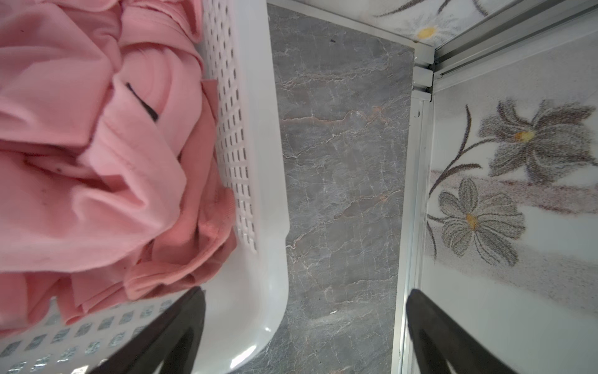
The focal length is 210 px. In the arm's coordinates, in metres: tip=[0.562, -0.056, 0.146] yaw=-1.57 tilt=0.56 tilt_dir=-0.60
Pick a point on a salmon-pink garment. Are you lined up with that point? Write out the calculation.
Salmon-pink garment: at (97, 162)
Going straight down, the gripper lands at: (289, 278)
Offset right in the image ≈ -0.086 m
Offset up in the image ≈ 0.058 m
Image right, in the arm's axes = (cos(yaw), sin(yaw)) = (cos(-1.57), sin(-1.57)) = (0.001, -1.000)
Image up, in the arm's axes = (-sin(yaw), cos(yaw)) = (1.000, 0.001)
Move = offset right × image right + offset up × image up = -0.086 × (0.001, -1.000) + 0.058 × (1.000, 0.001) = (0.058, 0.086) m
Target = tip + move = (0.562, -0.056) + (0.058, 0.086) = (0.620, 0.030) m
Length of the move = √(0.058² + 0.086²) = 0.104 m
Lined up (within 0.02 m)? 0.104 ≥ 0.02, so no
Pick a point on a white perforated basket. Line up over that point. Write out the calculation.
White perforated basket: at (258, 162)
Going straight down, the gripper lands at: (289, 278)
Offset right in the image ≈ -0.018 m
Offset up in the image ≈ 0.060 m
Image right, in the arm's axes = (cos(yaw), sin(yaw)) = (cos(-1.57), sin(-1.57)) = (0.001, -1.000)
Image up, in the arm's axes = (-sin(yaw), cos(yaw)) = (1.000, 0.001)
Move = offset right × image right + offset up × image up = -0.018 × (0.001, -1.000) + 0.060 × (1.000, 0.001) = (0.060, 0.018) m
Target = tip + move = (0.562, -0.056) + (0.060, 0.018) = (0.622, -0.038) m
Length of the move = √(0.060² + 0.018²) = 0.063 m
Already lined up (within 0.02 m)? 0.063 ≥ 0.02, so no
